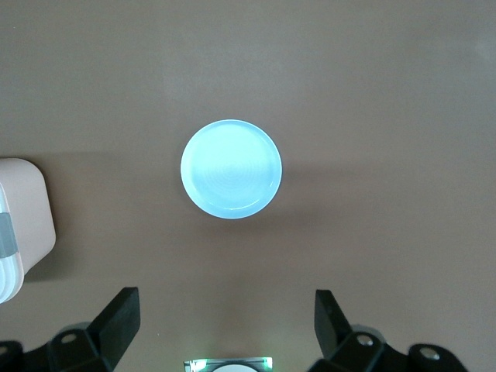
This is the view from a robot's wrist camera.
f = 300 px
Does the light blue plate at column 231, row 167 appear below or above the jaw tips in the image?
Above

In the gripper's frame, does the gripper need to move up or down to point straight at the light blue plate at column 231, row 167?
Up

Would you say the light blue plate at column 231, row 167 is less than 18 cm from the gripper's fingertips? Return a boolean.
False

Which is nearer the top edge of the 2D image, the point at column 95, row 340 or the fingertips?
The fingertips

